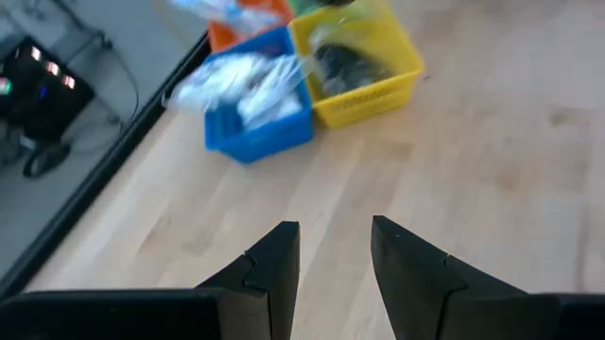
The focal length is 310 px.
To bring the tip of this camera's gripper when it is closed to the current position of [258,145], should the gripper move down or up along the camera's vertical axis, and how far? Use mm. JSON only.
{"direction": "up", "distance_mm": 48}

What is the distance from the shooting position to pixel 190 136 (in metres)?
0.404

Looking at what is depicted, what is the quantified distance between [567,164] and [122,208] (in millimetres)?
464

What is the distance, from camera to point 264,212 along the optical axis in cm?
31.6

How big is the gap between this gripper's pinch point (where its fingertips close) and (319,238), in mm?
181

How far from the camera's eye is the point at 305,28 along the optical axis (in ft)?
1.230

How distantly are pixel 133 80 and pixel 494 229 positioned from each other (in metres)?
2.363

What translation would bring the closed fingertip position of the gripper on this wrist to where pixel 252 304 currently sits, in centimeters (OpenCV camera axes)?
(-1.9, 0.2, -6.0)

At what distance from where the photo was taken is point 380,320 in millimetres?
238

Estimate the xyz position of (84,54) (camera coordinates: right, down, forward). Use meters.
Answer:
(-1.801, -0.971, 2.474)

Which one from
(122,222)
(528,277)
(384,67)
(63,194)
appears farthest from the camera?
(63,194)

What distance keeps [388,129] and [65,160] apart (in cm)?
213.6

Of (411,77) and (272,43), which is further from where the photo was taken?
(272,43)

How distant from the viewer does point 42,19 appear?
280.6cm

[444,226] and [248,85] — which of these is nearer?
[444,226]

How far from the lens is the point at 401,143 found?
314mm

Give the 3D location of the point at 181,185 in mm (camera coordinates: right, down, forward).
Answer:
(-147, 15, 365)

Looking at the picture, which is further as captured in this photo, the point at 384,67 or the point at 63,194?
the point at 63,194

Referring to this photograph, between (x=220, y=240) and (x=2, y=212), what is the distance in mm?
2168

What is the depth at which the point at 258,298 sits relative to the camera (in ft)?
0.175

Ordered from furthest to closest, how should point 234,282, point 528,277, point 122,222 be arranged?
point 122,222 > point 528,277 > point 234,282

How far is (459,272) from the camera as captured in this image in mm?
66

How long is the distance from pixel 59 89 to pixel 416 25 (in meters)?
2.344

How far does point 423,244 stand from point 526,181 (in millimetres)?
239

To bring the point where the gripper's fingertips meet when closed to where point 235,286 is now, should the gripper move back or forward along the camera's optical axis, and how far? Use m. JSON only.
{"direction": "back", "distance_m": 0.050}

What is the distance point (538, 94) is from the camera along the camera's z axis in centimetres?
30.0

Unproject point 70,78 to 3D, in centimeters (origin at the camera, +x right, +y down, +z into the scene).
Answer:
(-154.0, -61.9, 198.8)
